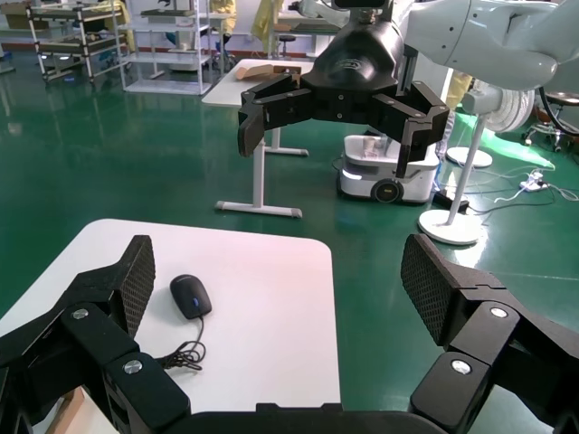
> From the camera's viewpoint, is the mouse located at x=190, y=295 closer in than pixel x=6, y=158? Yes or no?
Yes
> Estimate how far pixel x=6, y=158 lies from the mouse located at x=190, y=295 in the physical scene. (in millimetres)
3462mm
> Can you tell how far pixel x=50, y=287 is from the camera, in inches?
29.5in
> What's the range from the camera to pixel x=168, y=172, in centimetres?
324.3cm
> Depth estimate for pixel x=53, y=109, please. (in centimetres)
427.5cm
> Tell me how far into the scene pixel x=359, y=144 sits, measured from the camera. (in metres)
3.130m
